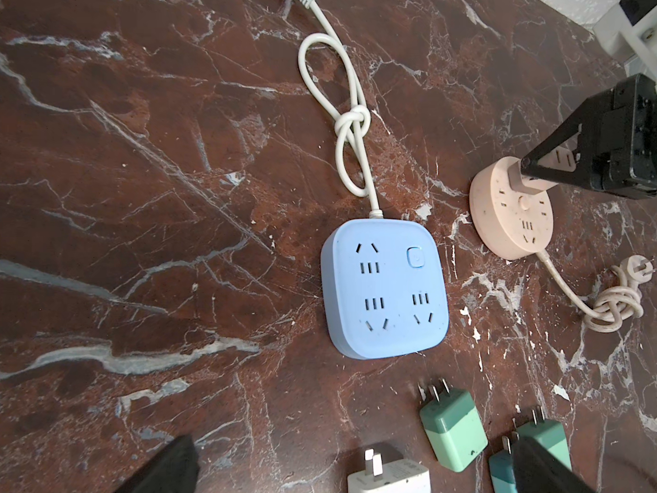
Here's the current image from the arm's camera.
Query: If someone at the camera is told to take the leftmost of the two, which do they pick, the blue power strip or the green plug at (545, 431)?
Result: the blue power strip
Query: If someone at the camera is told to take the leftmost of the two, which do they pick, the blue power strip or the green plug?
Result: the blue power strip
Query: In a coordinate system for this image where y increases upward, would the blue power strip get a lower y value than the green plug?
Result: no
